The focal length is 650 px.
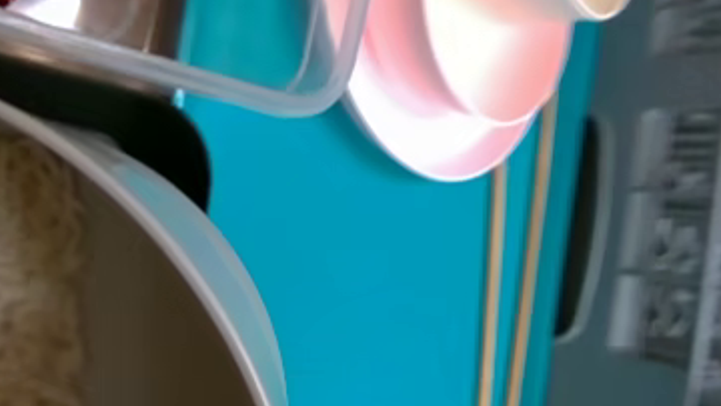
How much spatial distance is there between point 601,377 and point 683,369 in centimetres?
4.8

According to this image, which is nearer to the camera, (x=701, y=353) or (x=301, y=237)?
(x=301, y=237)

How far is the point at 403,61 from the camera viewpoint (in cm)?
30.4

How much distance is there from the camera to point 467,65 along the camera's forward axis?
329mm

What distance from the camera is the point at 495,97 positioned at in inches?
13.36

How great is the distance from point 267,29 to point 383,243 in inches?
4.87

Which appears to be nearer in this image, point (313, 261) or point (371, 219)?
point (313, 261)

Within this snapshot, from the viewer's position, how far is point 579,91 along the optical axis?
1.484ft

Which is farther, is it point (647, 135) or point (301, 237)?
point (647, 135)

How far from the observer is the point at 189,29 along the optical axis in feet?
0.779

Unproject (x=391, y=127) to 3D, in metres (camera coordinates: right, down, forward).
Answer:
(0.014, -0.036, 0.318)

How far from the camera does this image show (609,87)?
0.449 metres

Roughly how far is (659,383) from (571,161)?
148mm

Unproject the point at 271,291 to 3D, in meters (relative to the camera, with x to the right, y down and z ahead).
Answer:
(-0.040, 0.039, 0.286)

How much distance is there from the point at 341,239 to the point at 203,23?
0.121 meters

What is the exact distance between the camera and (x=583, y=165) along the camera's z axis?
0.453m

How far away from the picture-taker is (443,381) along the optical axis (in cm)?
38.3
